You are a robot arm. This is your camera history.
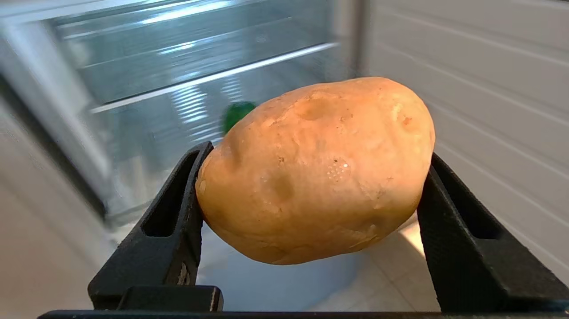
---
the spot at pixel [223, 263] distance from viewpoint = 783 millimetres.
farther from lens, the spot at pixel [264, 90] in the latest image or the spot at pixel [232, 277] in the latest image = The spot at pixel [232, 277] in the latest image.
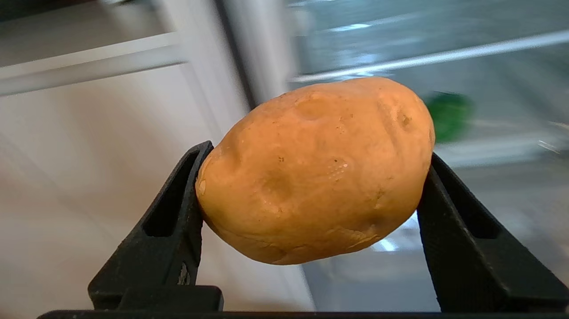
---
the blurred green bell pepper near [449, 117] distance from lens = 537 millimetres.
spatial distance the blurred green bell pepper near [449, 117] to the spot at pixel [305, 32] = 310 millimetres.
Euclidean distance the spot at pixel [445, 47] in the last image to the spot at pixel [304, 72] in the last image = 249 millimetres.
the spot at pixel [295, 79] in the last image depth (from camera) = 526 millimetres.
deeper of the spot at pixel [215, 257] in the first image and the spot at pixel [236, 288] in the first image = The spot at pixel [236, 288] in the first image.
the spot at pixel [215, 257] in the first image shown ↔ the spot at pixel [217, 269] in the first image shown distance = 55 millimetres.
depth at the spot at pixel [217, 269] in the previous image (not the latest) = 778 millimetres.
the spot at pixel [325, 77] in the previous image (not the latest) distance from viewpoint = 692 millimetres.
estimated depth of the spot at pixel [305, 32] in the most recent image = 469 millimetres.
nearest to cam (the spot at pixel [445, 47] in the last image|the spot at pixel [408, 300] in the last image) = The spot at pixel [445, 47] in the last image.
